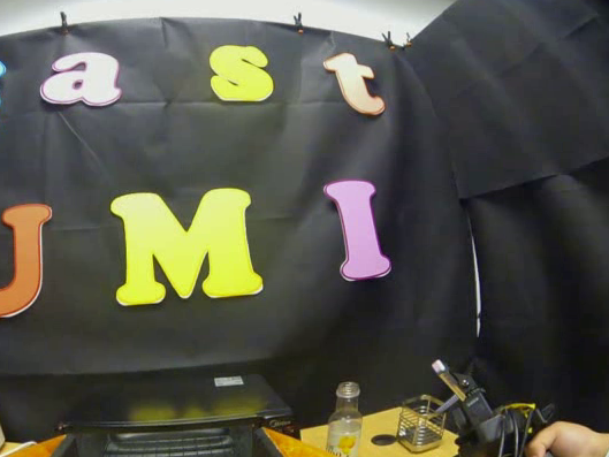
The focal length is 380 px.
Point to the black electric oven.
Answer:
(174, 434)

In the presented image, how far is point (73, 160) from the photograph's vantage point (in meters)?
0.742

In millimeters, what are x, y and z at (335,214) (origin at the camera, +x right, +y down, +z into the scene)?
(80, -40, 931)

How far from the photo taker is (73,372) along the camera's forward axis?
0.604 meters

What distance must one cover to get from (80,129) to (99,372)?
67.2 cm

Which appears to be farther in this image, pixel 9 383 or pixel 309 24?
pixel 309 24

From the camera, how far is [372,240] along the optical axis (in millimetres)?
943

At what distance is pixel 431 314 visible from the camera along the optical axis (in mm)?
956

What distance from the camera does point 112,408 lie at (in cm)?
40.2

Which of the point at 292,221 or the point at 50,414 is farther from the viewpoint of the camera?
the point at 292,221

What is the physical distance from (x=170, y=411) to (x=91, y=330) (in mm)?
371

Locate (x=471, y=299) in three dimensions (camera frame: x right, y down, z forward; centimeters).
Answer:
(51.9, 20.9, 101.4)

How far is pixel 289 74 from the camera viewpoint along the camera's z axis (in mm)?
1049

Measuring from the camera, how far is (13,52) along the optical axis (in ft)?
2.327

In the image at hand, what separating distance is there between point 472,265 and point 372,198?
38.7 cm

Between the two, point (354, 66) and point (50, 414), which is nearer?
point (50, 414)

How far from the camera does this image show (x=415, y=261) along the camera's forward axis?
3.221ft

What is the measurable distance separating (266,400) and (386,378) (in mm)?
512
